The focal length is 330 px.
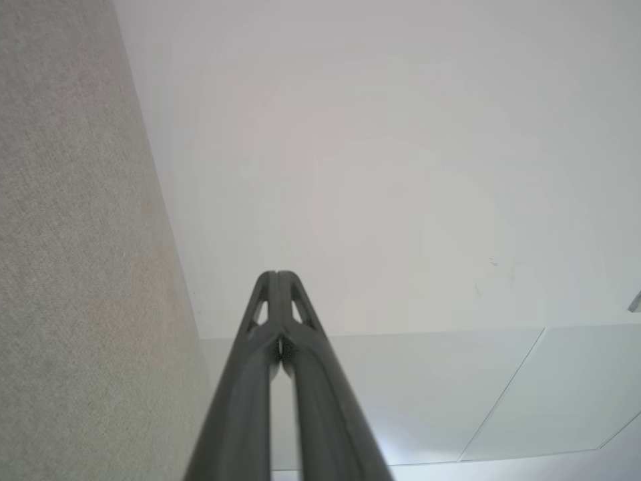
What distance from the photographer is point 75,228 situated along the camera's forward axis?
0.628 ft

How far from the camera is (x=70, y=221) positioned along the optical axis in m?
0.19

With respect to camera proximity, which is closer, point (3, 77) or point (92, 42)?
point (3, 77)

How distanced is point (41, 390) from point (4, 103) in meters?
0.16

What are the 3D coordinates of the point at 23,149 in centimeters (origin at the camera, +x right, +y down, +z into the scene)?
(-16.0, -4.9, 14.9)

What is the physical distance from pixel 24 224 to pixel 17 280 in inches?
1.20

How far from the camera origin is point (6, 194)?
139mm

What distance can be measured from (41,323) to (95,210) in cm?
8.6

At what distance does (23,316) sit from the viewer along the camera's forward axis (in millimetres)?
150

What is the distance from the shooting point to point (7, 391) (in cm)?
14.1

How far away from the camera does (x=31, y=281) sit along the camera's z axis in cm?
15.5

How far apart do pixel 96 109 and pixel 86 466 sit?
0.26 meters

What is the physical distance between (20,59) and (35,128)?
0.04 meters

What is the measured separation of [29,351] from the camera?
15.4cm

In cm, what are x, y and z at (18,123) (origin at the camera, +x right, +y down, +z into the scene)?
(-16.0, -6.2, 14.5)

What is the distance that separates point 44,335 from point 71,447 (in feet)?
0.27

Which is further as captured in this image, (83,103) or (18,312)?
(83,103)

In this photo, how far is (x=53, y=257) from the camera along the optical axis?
0.17 meters

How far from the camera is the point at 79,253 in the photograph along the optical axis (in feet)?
0.64

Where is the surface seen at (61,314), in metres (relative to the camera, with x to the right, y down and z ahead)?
(-0.159, 0.046, 0.178)
